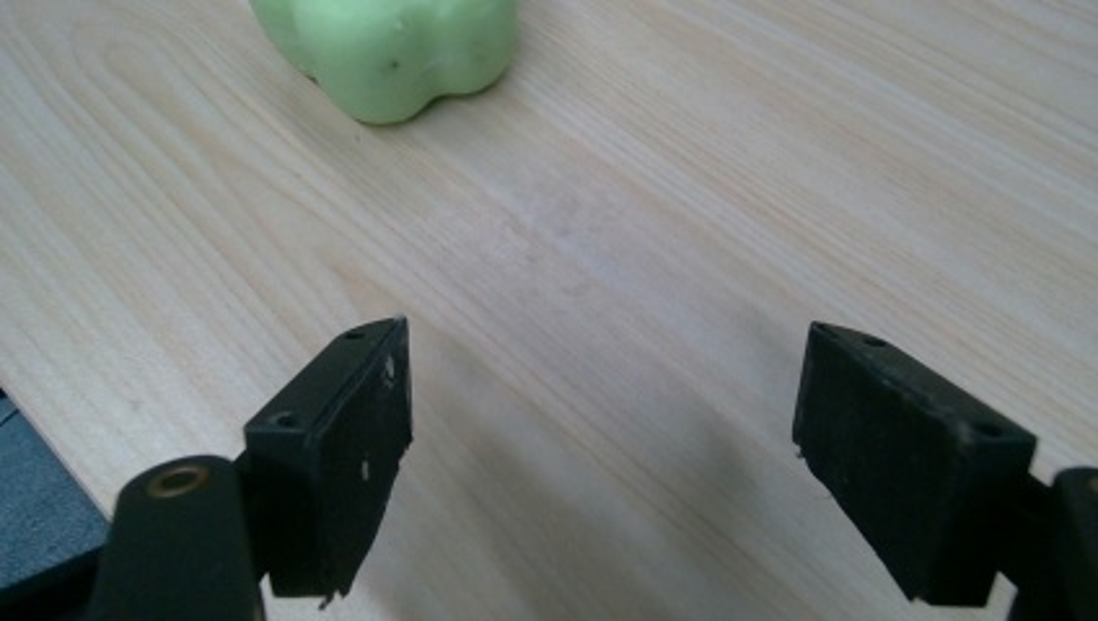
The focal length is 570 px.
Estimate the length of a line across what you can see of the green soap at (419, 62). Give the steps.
True size ≈ 5.5 cm
Edge pixels: (291, 62), (508, 62)
Size in pixels = 508 - 291 = 217 px
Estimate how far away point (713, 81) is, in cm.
15.7
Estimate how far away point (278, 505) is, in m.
0.063
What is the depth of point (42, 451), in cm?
12.1
